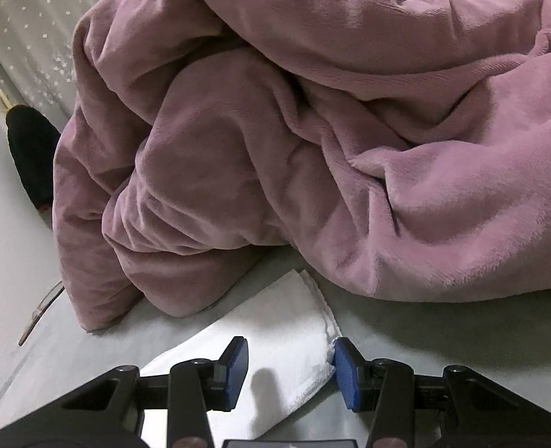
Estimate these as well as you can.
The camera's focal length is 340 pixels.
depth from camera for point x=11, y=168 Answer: 188.3 cm
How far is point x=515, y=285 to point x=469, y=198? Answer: 3.4 cm
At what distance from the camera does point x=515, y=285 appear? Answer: 9.1 cm
